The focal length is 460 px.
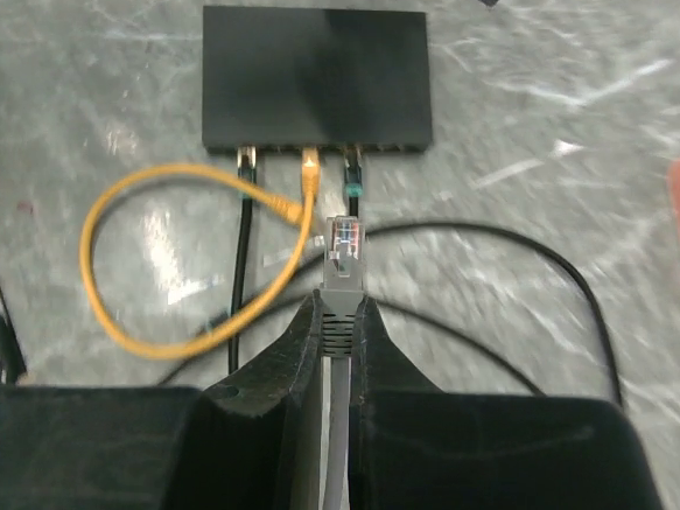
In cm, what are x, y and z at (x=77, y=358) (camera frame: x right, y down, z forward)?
(-17.5, 6.9, 31.1)

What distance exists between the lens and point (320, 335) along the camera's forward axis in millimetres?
109

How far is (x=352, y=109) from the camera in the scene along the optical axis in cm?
31.6

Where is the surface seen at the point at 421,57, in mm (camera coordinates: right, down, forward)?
(58, -141, 323)

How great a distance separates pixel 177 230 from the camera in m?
0.32

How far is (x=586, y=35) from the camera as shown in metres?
0.36

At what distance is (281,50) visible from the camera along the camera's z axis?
1.040ft

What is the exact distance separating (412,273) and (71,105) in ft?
0.89

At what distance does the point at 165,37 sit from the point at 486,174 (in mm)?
260

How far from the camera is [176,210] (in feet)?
1.07

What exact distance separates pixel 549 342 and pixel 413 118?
0.19 metres

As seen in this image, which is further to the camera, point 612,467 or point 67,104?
point 67,104

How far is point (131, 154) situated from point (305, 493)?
31.3cm

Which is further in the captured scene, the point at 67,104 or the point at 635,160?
the point at 635,160

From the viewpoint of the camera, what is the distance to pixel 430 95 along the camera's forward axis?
34.8 cm

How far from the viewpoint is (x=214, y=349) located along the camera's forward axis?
12.47 inches

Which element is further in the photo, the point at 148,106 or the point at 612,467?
the point at 148,106

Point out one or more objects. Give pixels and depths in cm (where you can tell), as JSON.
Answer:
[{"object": "green-booted plug", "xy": [351, 188], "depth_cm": 31.7}, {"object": "yellow cable", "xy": [86, 255]}, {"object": "black lead", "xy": [246, 207], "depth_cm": 31.6}, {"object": "switch port", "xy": [390, 144], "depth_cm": 31.6}]
